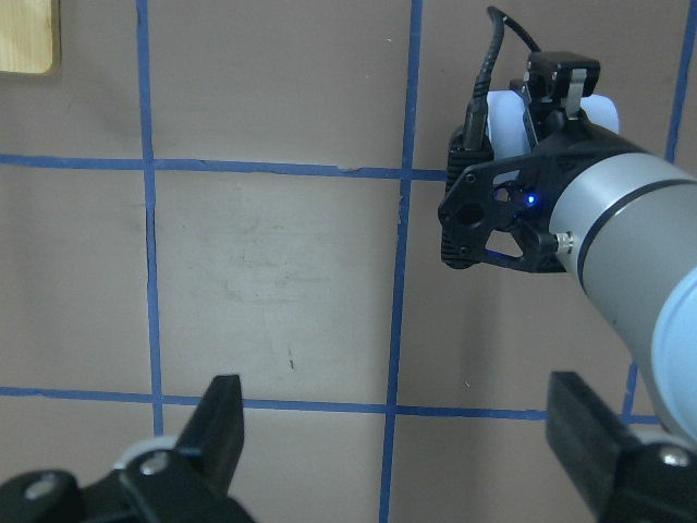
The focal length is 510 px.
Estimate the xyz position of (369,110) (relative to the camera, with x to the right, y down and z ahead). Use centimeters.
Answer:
(1.1, -13.4, 45.7)

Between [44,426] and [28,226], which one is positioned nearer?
[28,226]

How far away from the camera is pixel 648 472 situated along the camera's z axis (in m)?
0.095

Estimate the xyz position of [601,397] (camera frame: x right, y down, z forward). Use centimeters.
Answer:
(24.6, 13.8, 51.2)

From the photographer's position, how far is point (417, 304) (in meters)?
0.494

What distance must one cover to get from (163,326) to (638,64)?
50.1cm

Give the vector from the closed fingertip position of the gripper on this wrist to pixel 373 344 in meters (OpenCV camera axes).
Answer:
(0.004, 0.045, 0.344)

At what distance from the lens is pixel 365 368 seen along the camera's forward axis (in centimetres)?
50.9

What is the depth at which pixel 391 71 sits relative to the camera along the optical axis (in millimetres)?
450

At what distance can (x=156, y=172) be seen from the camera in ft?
1.543

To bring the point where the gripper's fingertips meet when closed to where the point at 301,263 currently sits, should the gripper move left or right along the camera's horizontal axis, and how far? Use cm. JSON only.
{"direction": "left", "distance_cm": 6.5}

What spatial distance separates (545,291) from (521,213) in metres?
0.218

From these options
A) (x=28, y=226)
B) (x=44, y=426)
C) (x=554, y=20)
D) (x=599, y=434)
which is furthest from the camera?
(x=44, y=426)

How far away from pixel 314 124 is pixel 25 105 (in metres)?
0.262

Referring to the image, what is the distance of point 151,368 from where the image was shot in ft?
1.676

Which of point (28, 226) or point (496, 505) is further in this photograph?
point (496, 505)

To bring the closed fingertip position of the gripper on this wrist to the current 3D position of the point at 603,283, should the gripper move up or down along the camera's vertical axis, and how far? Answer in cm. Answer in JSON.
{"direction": "up", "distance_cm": 2.8}

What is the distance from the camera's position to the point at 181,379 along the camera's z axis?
0.513 meters

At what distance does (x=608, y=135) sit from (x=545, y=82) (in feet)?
0.189

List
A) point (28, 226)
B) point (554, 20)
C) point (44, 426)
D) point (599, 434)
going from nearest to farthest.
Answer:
point (599, 434)
point (554, 20)
point (28, 226)
point (44, 426)

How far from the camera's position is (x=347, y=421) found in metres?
0.521

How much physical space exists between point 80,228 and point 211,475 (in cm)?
44.0

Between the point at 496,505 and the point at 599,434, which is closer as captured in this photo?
the point at 599,434

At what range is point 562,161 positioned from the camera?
0.282 meters

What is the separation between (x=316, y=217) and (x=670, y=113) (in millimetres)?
332

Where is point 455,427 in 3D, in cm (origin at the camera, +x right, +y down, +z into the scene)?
(10.1, 17.2, 52.1)

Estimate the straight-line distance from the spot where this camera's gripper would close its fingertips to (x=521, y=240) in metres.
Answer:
0.169
